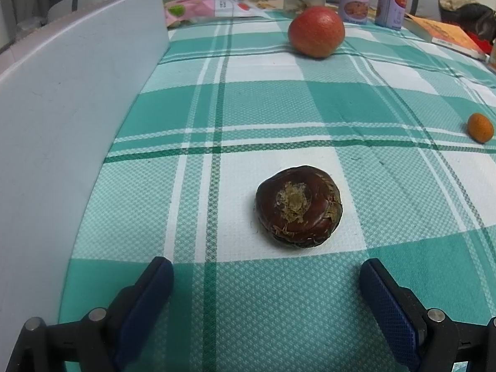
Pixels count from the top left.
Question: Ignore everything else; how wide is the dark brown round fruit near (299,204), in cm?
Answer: 4 cm

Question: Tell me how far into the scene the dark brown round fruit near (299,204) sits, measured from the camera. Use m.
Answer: 0.11 m

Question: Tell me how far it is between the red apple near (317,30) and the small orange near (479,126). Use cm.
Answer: 20 cm

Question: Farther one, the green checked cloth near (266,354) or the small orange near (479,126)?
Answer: the small orange

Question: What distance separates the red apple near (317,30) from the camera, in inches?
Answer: 9 in

